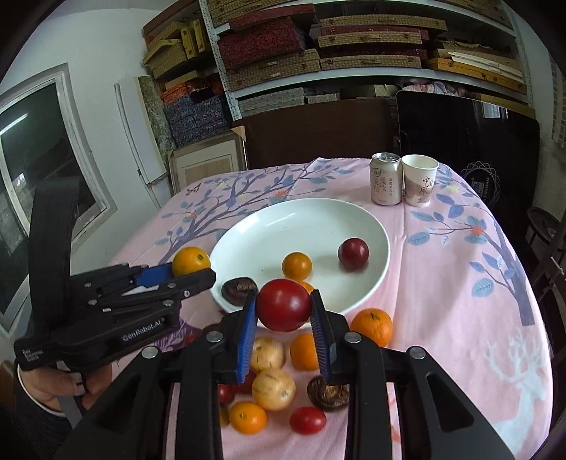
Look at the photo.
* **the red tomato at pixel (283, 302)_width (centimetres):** 2.9
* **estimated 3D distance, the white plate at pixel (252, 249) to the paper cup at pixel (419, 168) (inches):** 12.4
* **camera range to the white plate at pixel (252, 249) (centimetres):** 35.6
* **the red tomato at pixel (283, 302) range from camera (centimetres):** 10.6
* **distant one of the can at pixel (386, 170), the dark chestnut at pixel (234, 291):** can
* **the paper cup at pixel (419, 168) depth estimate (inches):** 11.8
